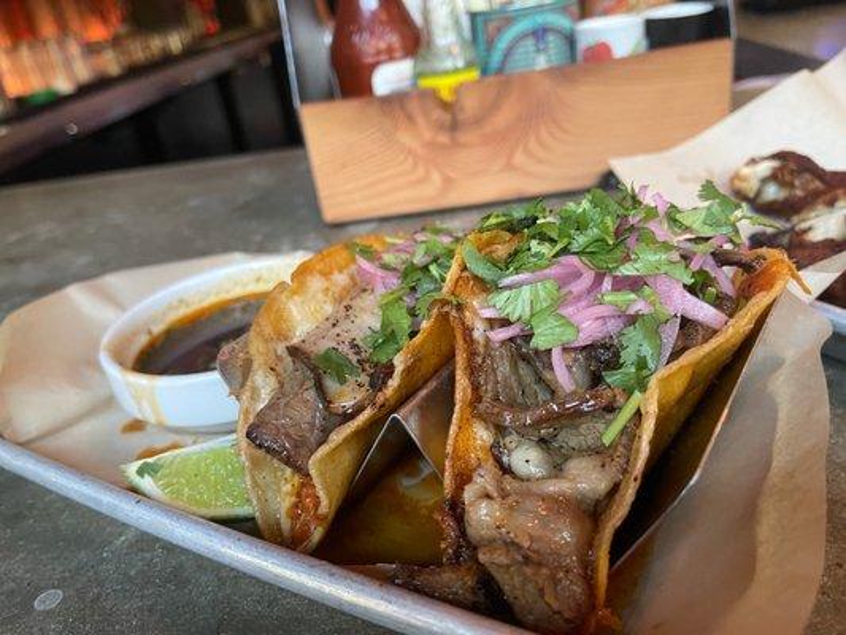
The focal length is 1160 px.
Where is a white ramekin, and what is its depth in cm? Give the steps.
Position in the image: (156, 318)
Edges: (130, 413), (297, 251)
Span in the image = √((297 − 130)² + (413 − 251)²) = 233 px
True span ≈ 7.7 cm
Depth = focal length × true span / span in the image = 1160 × 7.7 / 233 = 38.3 cm
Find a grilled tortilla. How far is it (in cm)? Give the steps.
Position in the image: (315, 405)
Edges: (273, 538), (365, 237)
Span in the image = √((365 − 273)² + (538 − 237)²) = 315 px
True span ≈ 8.6 cm
Depth = focal length × true span / span in the image = 1160 × 8.6 / 315 = 31.7 cm
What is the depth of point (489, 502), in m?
0.281
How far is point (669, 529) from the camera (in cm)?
29.4
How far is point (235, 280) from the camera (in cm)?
43.2
